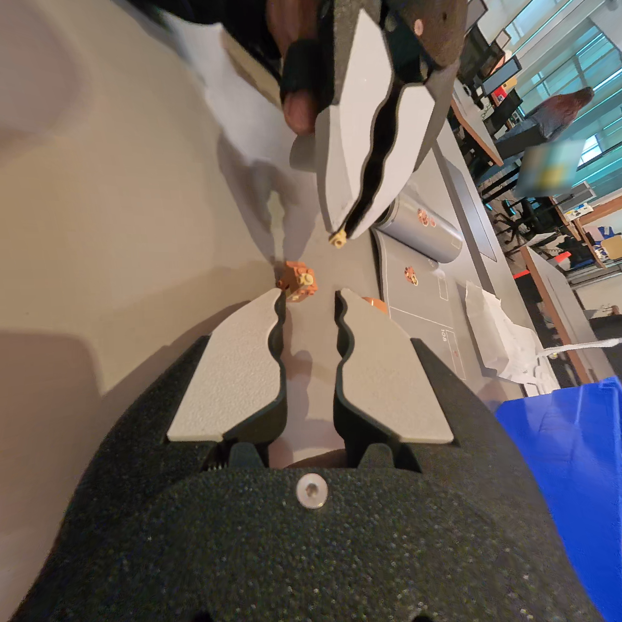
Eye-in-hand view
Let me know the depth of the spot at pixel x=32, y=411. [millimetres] 98 mm
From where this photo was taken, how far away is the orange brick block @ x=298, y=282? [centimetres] 16.6 cm
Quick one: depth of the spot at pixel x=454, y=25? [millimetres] 141 mm
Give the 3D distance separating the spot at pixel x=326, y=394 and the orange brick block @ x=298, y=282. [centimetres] 7.8 cm
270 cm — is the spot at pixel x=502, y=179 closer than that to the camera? no
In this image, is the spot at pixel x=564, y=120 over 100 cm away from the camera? yes
